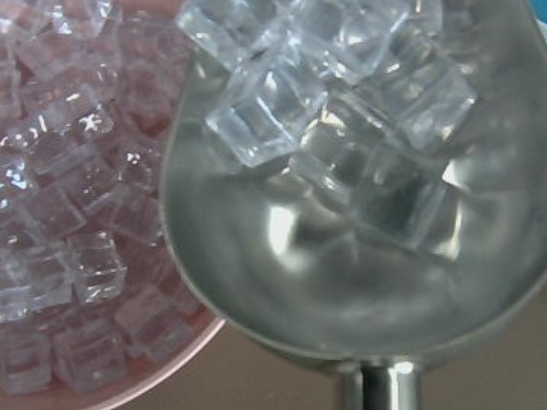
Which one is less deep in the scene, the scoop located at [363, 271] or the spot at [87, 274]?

scoop located at [363, 271]

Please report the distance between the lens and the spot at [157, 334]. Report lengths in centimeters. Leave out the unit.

30.4

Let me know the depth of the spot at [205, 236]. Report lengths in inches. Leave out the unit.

6.1

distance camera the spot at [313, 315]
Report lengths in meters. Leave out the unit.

0.144

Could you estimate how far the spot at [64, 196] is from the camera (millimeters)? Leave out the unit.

322

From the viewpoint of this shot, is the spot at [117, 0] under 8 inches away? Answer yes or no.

No.

